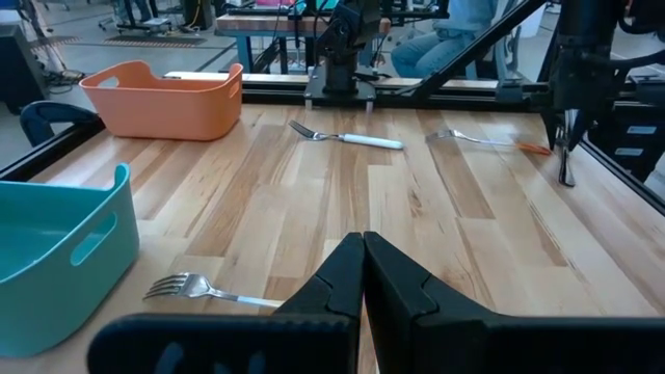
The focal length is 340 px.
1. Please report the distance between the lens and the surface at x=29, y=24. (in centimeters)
The surface at x=29, y=24 sits about 363.7 centimeters away.
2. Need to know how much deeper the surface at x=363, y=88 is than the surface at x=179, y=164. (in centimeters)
17.0 centimeters, approximately.
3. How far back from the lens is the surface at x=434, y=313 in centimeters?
The camera is 5.8 centimeters from the surface at x=434, y=313.
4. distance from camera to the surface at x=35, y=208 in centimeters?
The camera is 31.2 centimeters from the surface at x=35, y=208.
